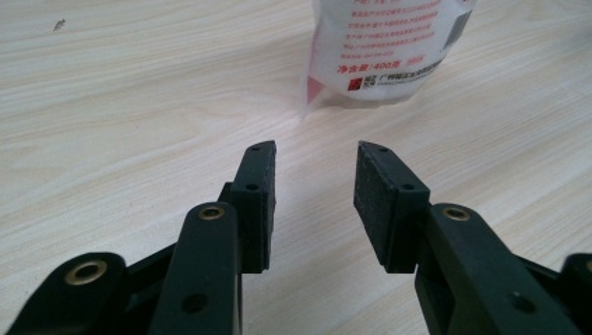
**Distance of the pouch at column 384, row 48 from the lens, in inches?**
6.4

**Under 4 in from the camera, point column 222, row 60? (Y/N)**
N

**Which sits further from the lens, point column 471, row 242 or point column 344, row 59?**
point column 344, row 59

**please estimate depth for point column 351, row 197
(in inches)**
6.5

**What's the depth to point column 291, row 316, in inches?**
5.1

**which is nearer, point column 474, row 34 or point column 16, row 225**
point column 16, row 225

